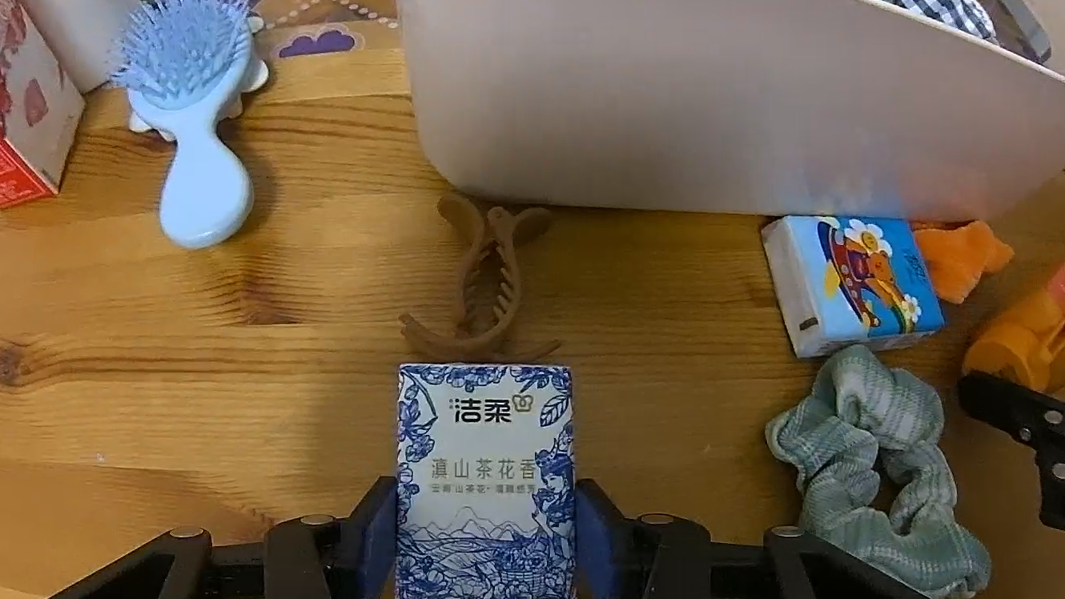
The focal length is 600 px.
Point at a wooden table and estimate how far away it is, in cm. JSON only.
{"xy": [169, 353], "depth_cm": 18.4}
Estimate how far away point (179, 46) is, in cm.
19.4
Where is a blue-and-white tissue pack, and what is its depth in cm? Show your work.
Position in the image: (485, 481)
Edge pixels: (396, 484), (574, 485)
Apparent size = √((574 - 396)² + (485 - 484)²) = 178 px
True size ≈ 4.2 cm
Distance from the camera = focal length × true size / apparent size = 600 × 4.2 / 178 = 14.2 cm
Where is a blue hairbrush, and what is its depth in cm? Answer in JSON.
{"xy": [186, 90], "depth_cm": 19.3}
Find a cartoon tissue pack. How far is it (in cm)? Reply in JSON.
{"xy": [854, 282], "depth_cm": 17.9}
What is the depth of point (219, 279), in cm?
19.3
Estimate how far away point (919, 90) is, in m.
0.11
